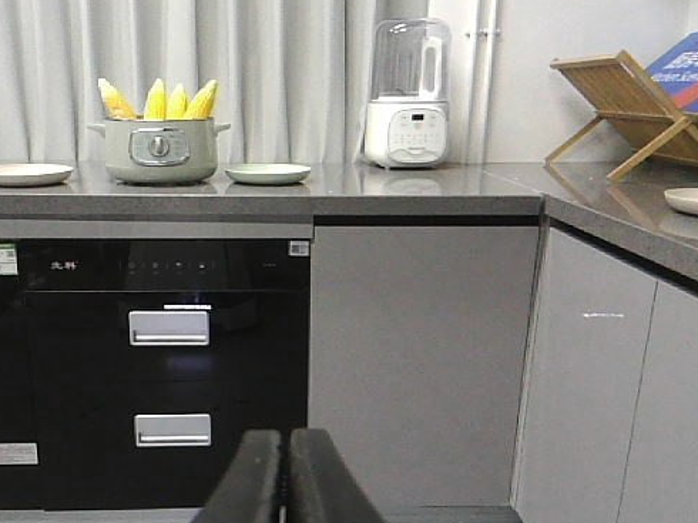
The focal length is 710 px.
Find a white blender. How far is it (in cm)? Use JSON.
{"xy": [408, 93], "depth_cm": 181.1}
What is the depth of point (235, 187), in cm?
148.0
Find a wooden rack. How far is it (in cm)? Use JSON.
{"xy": [646, 113], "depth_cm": 158.7}
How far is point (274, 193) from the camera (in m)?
1.406
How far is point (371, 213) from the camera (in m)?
1.390
